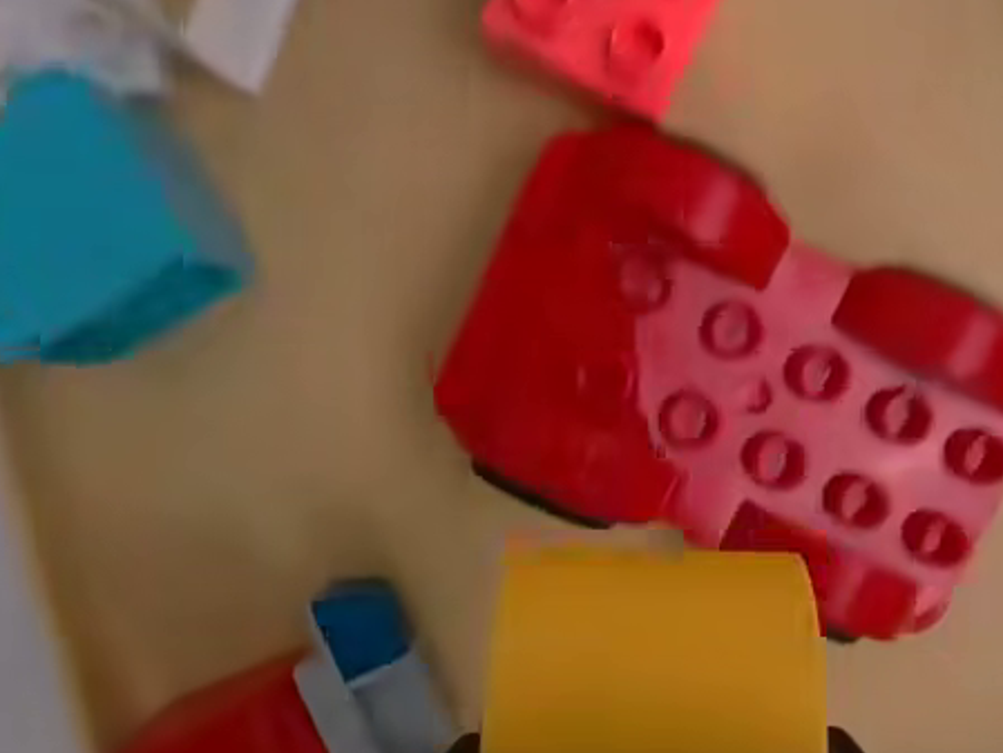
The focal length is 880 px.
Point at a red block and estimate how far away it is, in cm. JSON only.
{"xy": [669, 369], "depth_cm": 13.5}
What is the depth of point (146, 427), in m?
0.152
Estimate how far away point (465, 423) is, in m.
0.135
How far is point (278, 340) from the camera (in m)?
0.152
